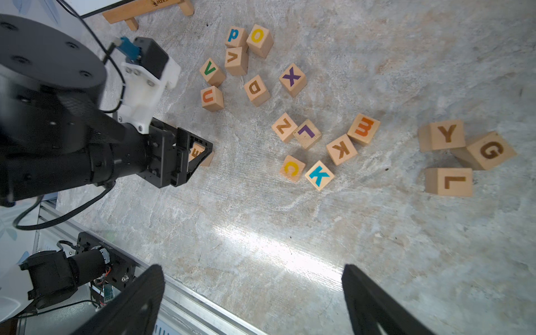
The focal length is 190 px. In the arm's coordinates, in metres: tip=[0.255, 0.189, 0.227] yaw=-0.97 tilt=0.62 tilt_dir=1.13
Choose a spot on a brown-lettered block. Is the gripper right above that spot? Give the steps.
Brown-lettered block: at (447, 180)
Spot straight below the gripper: (303, 210)
Offset right in the image ≈ 0.165 m
Offset up in the image ≈ 0.046 m
Image right, in the arm's axes = (cos(yaw), sin(yaw)) = (cos(-0.97), sin(-0.97)) = (0.565, -0.825)
Image up, in the arm's axes = (-sin(yaw), cos(yaw)) = (0.825, 0.565)
Move = offset right × image right + offset up × image up = 0.165 × (0.565, -0.825) + 0.046 × (0.825, 0.565) = (0.131, -0.110) m
Target = tip + move = (0.255, 0.189) + (0.131, -0.110) = (0.386, 0.079) m
Distance to move = √(0.131² + (-0.110)²) = 0.171 m
Lined up (within 0.02 m)? 0.171 ≥ 0.02, so no
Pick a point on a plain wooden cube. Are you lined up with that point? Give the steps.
Plain wooden cube: at (259, 41)
Spot straight below the gripper: (303, 210)
Offset right in the image ≈ -0.063 m
Offset up in the image ≈ 0.250 m
Image right, in the arm's axes = (cos(yaw), sin(yaw)) = (cos(-0.97), sin(-0.97)) = (0.565, -0.825)
Image up, in the arm's axes = (-sin(yaw), cos(yaw)) = (0.825, 0.565)
Move = offset right × image right + offset up × image up = -0.063 × (0.565, -0.825) + 0.250 × (0.825, 0.565) = (0.171, 0.193) m
Target = tip + move = (0.255, 0.189) + (0.171, 0.193) = (0.426, 0.382) m
Distance to move = √(0.171² + 0.193²) = 0.258 m
Lined up (within 0.02 m)? 0.258 ≥ 0.02, so no
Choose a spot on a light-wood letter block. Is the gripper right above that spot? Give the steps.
Light-wood letter block: at (440, 135)
Spot straight below the gripper: (303, 210)
Offset right in the image ≈ 0.158 m
Offset up in the image ≈ 0.095 m
Image right, in the arm's axes = (cos(yaw), sin(yaw)) = (cos(-0.97), sin(-0.97)) = (0.565, -0.825)
Image up, in the arm's axes = (-sin(yaw), cos(yaw)) = (0.825, 0.565)
Move = offset right × image right + offset up × image up = 0.158 × (0.565, -0.825) + 0.095 × (0.825, 0.565) = (0.168, -0.077) m
Target = tip + move = (0.255, 0.189) + (0.168, -0.077) = (0.423, 0.112) m
Distance to move = √(0.168² + (-0.077)²) = 0.185 m
Lined up (within 0.02 m)? 0.185 ≥ 0.02, so no
